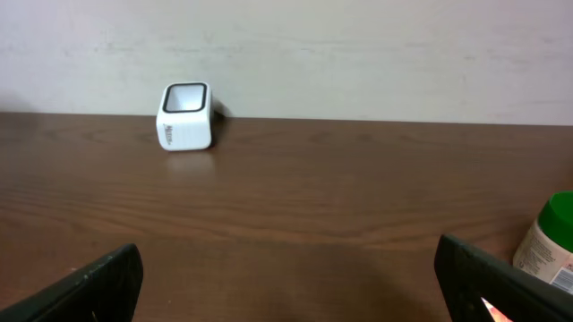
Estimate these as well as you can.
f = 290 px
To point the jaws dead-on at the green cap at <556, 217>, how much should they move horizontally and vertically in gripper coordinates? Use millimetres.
It's 228 millimetres to the right and 74 millimetres down.
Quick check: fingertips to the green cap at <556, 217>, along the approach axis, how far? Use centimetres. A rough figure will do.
Roughly 13 centimetres.
